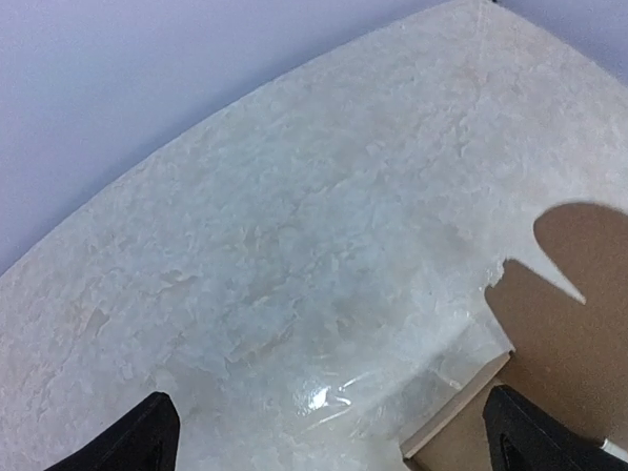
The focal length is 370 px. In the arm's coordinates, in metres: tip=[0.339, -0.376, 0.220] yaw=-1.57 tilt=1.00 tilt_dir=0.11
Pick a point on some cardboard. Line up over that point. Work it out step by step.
Cardboard: pixel (584, 361)
Spot straight below the gripper: (373, 421)
Offset right in the image ≈ 0.125 m
Offset up in the image ≈ 0.013 m
Image right, in the arm's axes = (cos(yaw), sin(yaw)) = (cos(-1.57), sin(-1.57)) = (0.001, -1.000)
Image up, in the arm's axes = (-sin(yaw), cos(yaw)) = (1.000, 0.001)
Move = offset right × image right + offset up × image up = 0.125 × (0.001, -1.000) + 0.013 × (1.000, 0.001) = (0.013, -0.125) m
New position = tip + move = (0.339, -0.376) + (0.013, -0.125) = (0.352, -0.501) m
Length of the move = √(0.013² + (-0.125)²) = 0.126 m
Already lined up (within 0.02 m)? 0.126 ≥ 0.02, so no
